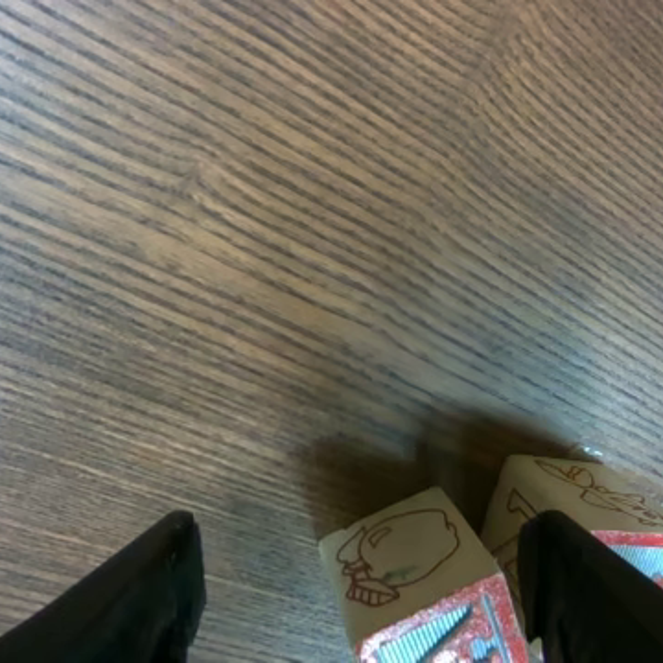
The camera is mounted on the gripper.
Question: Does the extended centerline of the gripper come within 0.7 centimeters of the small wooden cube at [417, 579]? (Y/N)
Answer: N

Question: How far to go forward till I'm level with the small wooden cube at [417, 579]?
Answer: 0.3 inches ahead.

